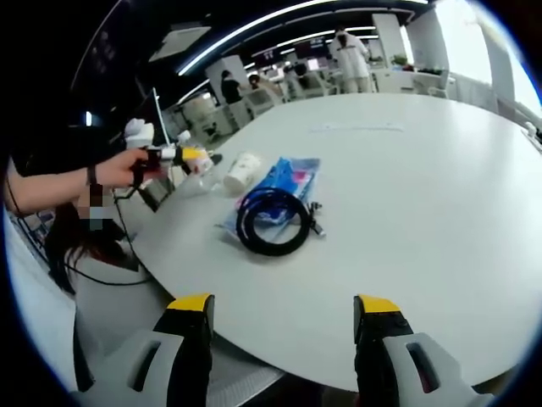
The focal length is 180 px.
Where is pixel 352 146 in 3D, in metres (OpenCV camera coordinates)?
(0.182, -0.159, 0.395)

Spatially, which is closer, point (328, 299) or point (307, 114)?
point (328, 299)

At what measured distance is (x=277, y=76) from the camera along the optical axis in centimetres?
291.0

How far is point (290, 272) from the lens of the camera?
0.224 metres

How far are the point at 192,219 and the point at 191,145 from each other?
0.601 ft

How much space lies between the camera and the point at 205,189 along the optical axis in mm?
487

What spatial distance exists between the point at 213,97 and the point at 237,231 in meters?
4.961

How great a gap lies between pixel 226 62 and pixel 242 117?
173.8 cm

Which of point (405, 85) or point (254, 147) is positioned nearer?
point (254, 147)

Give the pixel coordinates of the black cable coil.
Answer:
[273, 222]

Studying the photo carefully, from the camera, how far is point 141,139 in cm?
27.8

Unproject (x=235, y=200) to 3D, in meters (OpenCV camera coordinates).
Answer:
(-0.095, -0.023, 0.391)

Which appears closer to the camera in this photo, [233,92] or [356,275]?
[356,275]

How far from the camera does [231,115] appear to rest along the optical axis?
137.80 inches

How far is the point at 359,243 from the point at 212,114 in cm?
447.4

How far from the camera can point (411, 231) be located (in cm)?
19.6

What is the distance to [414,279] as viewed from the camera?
153 millimetres

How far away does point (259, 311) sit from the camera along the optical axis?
0.647 ft
